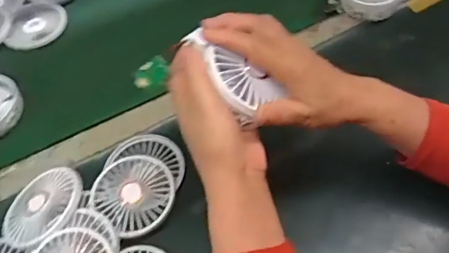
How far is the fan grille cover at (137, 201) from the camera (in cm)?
48.7
